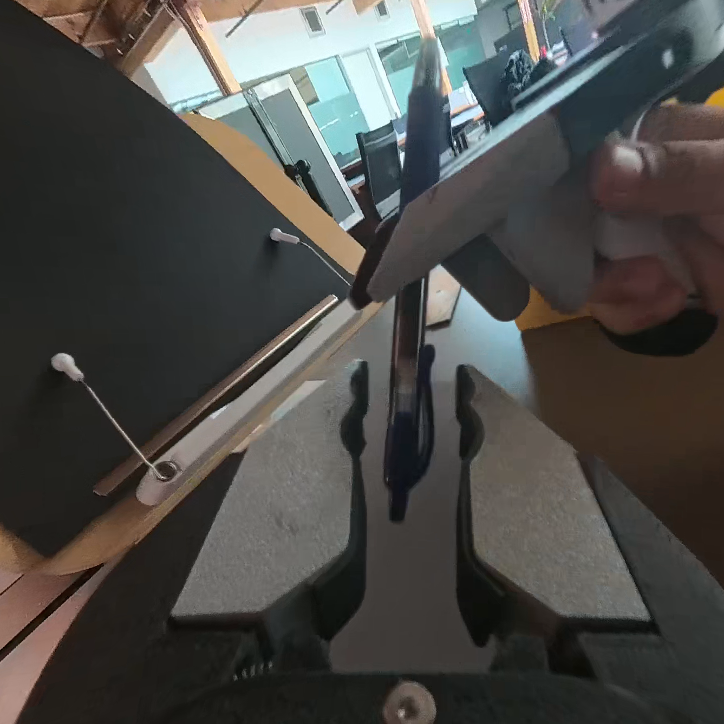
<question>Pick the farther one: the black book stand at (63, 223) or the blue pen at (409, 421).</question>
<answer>black book stand</answer>
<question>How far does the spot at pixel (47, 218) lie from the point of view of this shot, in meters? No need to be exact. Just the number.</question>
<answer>0.32</answer>
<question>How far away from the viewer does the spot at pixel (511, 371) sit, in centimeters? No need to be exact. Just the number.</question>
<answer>34</answer>
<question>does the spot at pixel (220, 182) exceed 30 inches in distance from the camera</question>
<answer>no</answer>
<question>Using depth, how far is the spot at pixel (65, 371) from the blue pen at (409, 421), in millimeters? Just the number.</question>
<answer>229</answer>
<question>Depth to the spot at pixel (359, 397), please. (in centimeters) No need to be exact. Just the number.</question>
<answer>12</answer>
